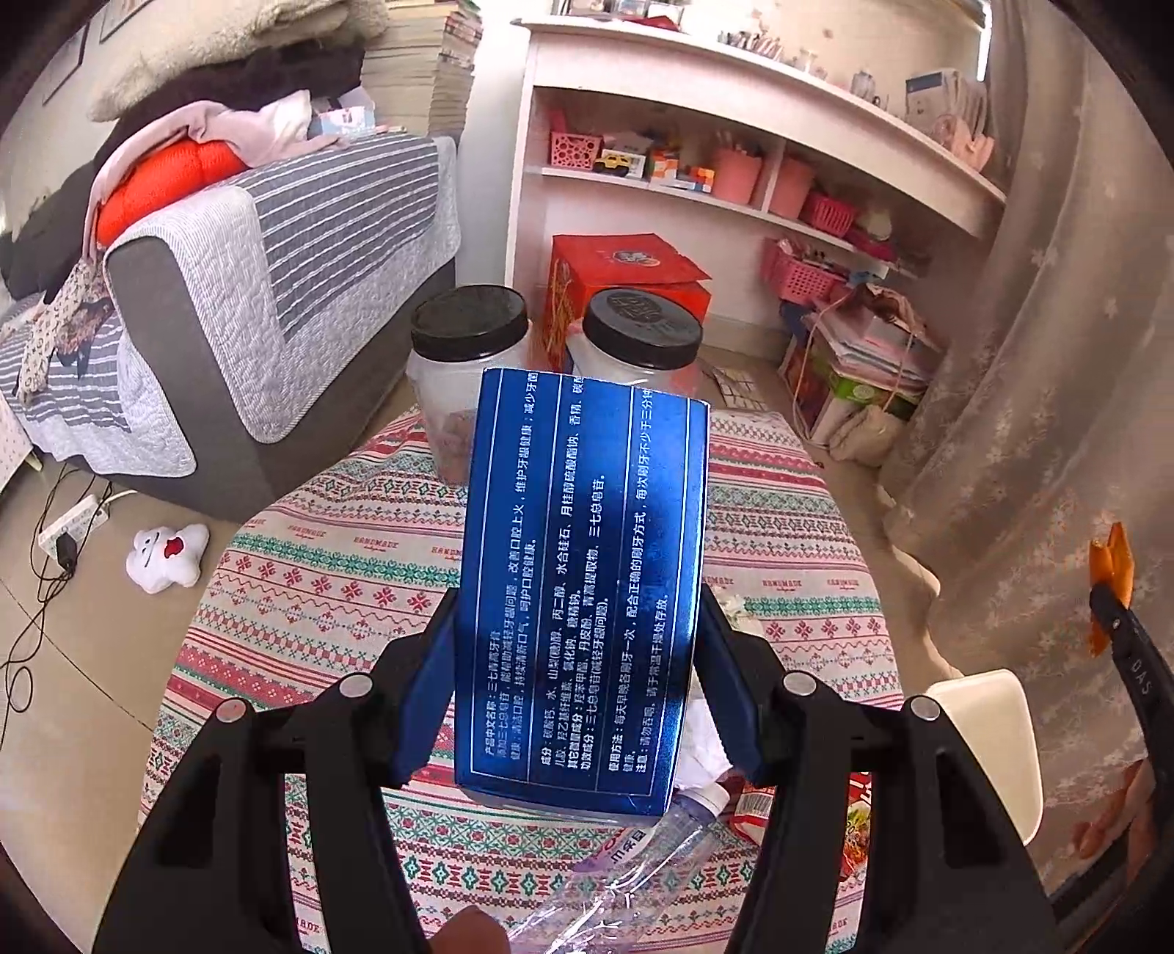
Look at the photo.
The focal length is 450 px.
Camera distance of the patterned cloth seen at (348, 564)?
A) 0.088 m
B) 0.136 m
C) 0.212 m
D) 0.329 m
D)
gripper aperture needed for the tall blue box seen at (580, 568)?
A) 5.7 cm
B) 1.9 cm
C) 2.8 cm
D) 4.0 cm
A)
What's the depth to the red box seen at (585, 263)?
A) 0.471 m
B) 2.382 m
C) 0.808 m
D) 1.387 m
C)
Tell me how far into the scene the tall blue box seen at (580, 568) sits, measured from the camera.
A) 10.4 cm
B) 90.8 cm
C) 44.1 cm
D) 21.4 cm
A)
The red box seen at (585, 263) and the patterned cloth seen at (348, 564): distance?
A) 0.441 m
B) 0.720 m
B)
